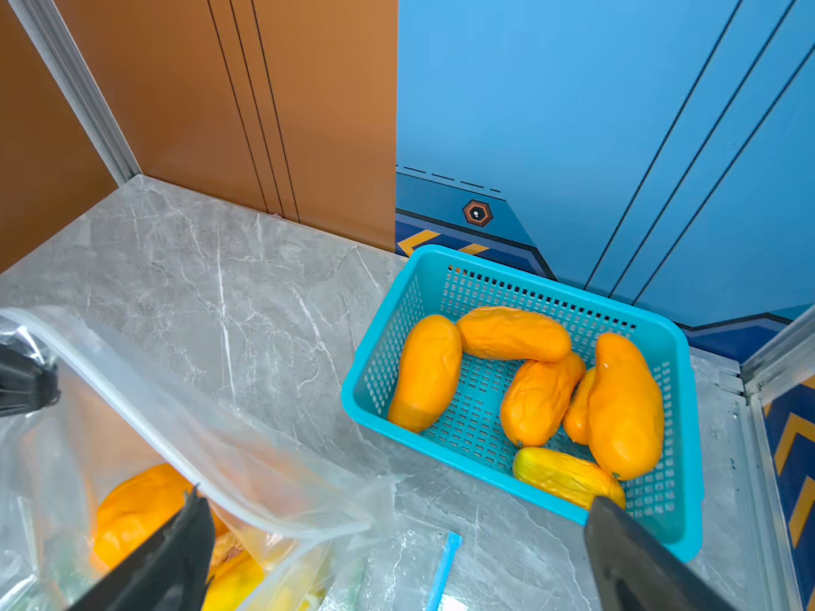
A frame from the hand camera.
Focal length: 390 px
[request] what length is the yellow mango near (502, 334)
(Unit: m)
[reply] 0.135 m
